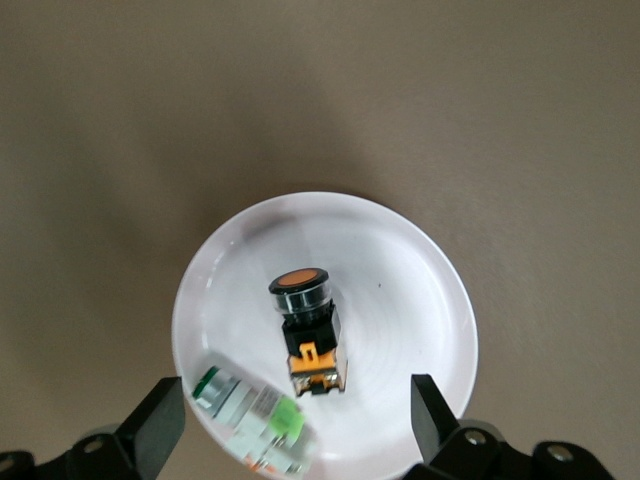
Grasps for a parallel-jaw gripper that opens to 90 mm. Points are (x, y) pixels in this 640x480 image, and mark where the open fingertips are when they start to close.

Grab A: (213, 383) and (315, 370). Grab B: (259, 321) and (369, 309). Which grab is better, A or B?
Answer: B

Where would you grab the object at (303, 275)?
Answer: [[273, 328], [357, 319]]

